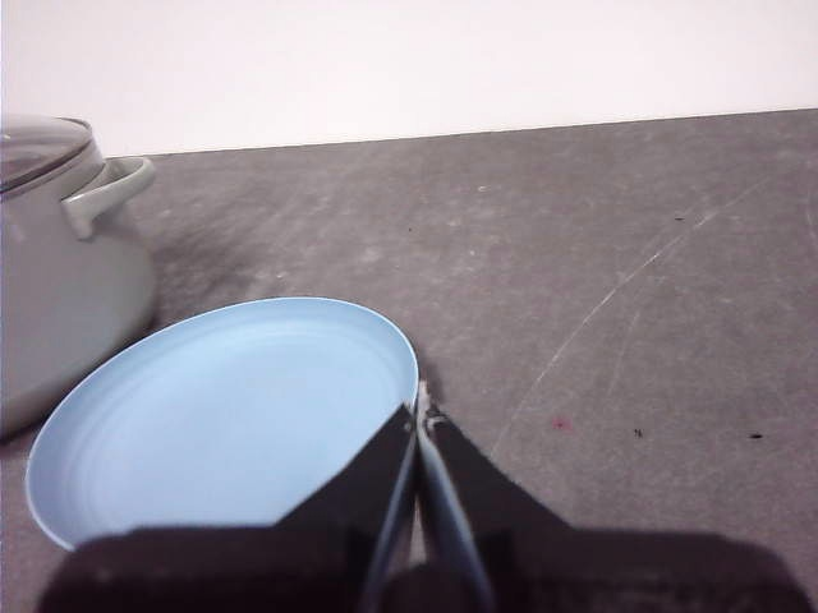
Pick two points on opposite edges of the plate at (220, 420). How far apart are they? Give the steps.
True size ≈ 19.4 cm
Edges: (37, 440), (416, 393)
Size in the image = √((416 - 37)² + (440 - 393)²) = 382 px
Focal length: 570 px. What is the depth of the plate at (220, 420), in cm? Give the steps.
Distance from the camera = focal length × true size / size in the image = 570 × 19.4 / 382 = 28.9 cm
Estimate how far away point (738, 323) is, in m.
0.343
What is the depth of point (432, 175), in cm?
62.7
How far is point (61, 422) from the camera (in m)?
0.309
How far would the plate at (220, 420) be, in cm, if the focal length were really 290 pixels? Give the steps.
Distance from the camera = focal length × true size / size in the image = 290 × 19.4 / 382 = 14.7 cm
